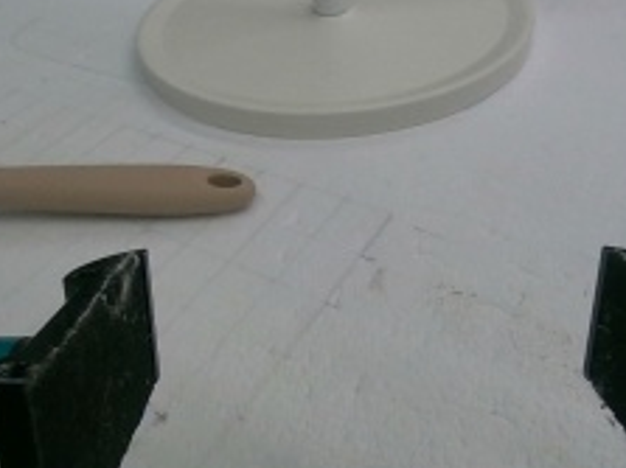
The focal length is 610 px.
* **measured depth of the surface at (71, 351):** 7.3cm
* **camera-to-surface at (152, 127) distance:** 27.9cm
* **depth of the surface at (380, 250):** 21.0cm
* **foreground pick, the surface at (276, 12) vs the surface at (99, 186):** the surface at (99, 186)
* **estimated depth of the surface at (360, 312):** 19.1cm
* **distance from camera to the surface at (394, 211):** 22.5cm
